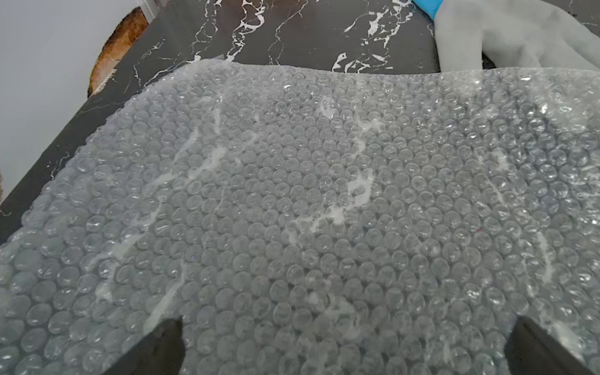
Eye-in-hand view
- Guess how far pixel [469, 74] is from the lens. Report lengths in millimeters.
- about 205 millimetres
- How far does pixel [153, 68] lie from the point of view of this shot (millimeters)?
- about 316 millimetres
- Compared with pixel [222, 272], is pixel [419, 370] farther from the camera?
- no
- Tell me the distance between pixel [419, 370] and pixel [153, 68]. Report lengths in millimeters.
- about 305 millimetres
- From this vantage point, how far off is pixel [535, 281] (millimeters)?
- about 151 millimetres
